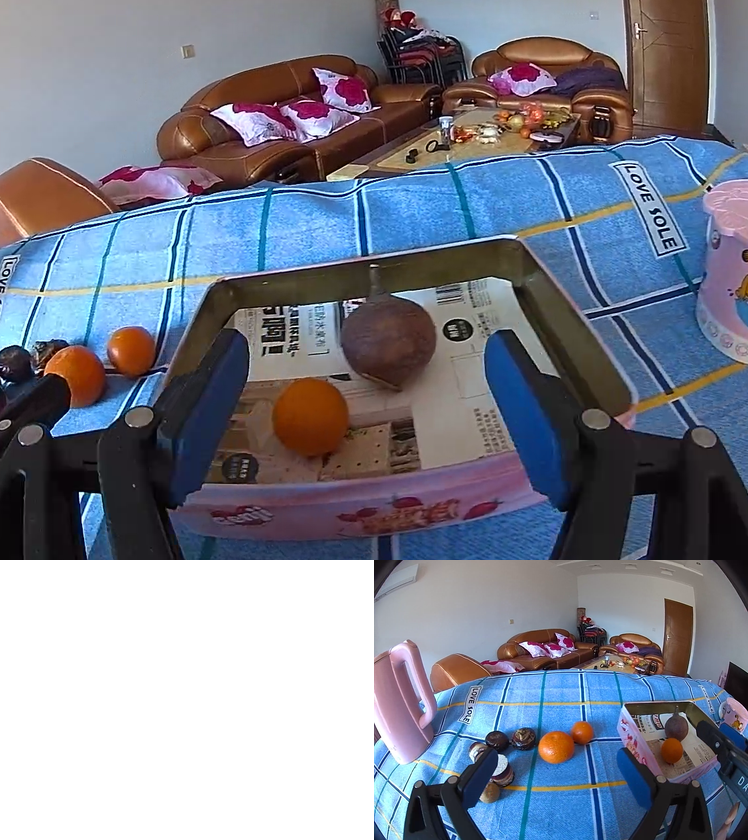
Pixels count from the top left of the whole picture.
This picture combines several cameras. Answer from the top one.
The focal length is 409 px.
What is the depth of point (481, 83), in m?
3.163
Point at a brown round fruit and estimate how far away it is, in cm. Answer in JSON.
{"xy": [388, 344], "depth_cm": 19.0}
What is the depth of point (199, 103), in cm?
235.8
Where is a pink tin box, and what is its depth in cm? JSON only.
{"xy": [360, 500], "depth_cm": 11.7}
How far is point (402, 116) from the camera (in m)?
2.844
